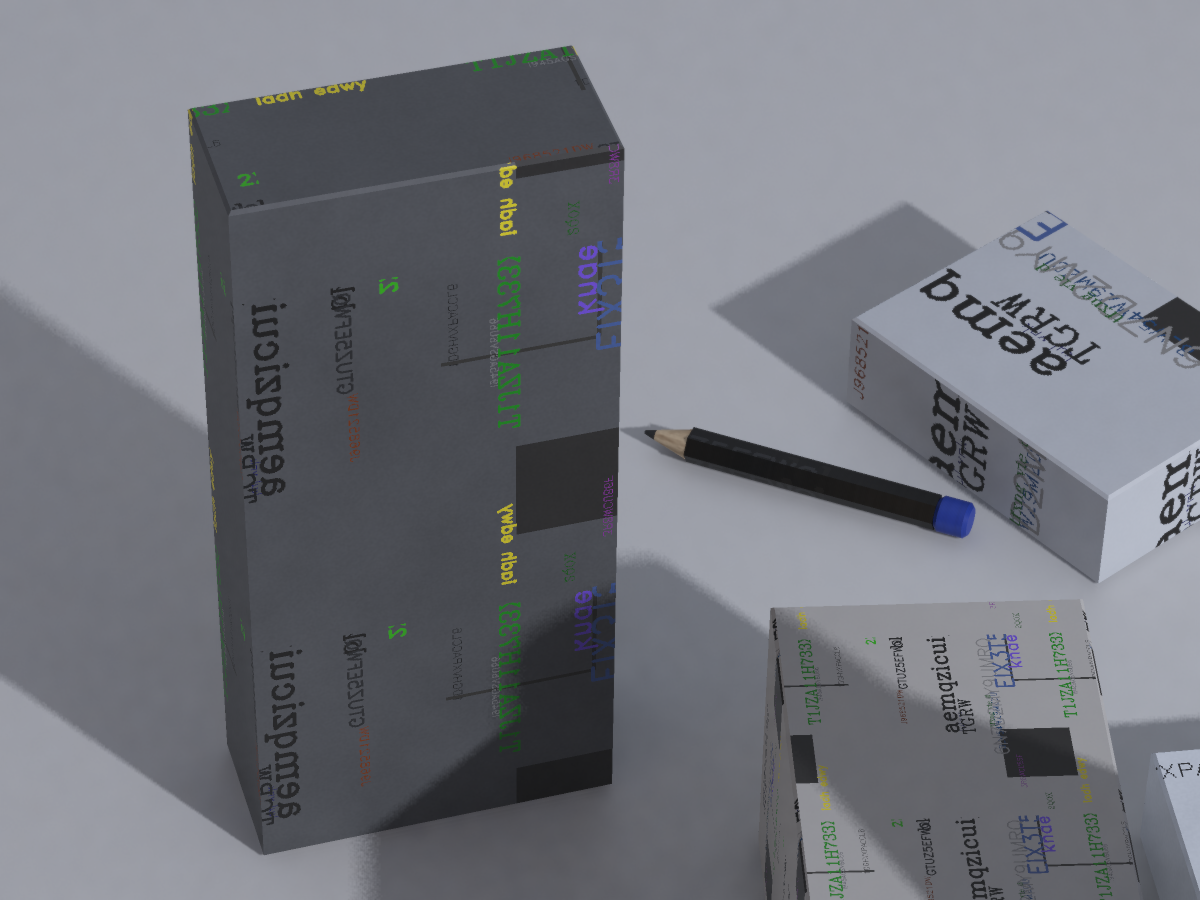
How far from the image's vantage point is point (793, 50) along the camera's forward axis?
48.03 inches

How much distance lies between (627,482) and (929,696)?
17.9 centimetres

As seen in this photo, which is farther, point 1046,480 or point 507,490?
point 1046,480

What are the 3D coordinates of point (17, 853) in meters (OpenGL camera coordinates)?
(-0.132, -0.091, -0.982)

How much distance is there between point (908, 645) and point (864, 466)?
160 mm

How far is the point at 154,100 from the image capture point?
1198 millimetres

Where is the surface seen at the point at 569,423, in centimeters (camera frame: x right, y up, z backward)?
(-0.7, 0.6, -92.4)

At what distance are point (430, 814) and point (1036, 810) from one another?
160mm

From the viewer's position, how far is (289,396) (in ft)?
2.941

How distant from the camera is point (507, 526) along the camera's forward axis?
938 mm

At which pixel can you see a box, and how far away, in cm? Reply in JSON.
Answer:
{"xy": [413, 439], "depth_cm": 91.4}

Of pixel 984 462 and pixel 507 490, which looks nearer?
pixel 507 490

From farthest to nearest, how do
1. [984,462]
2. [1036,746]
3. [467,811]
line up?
[984,462], [467,811], [1036,746]

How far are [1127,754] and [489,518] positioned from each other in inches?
6.86

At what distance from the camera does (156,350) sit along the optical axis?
1.117 meters

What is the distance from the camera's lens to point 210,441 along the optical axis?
944mm

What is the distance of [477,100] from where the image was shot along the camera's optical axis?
2.921ft

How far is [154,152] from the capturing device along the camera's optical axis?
1.181 meters
